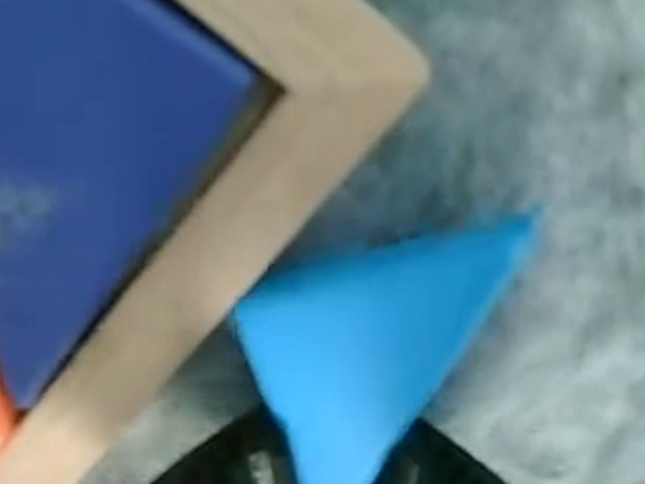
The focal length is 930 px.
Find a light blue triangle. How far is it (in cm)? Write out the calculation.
Location: (378, 328)
Edge pixels: (281, 271), (442, 382)
Apparent span = √((442 − 281)² + (382 − 271)²) = 196 px
Physical span ≈ 2.2 cm
Depth = focal length × physical span ÷ apparent span = 930 × 2.2 ÷ 196 = 10.4 cm
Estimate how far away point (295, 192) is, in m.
0.10
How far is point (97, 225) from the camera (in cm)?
9.7
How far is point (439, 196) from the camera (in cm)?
10.4
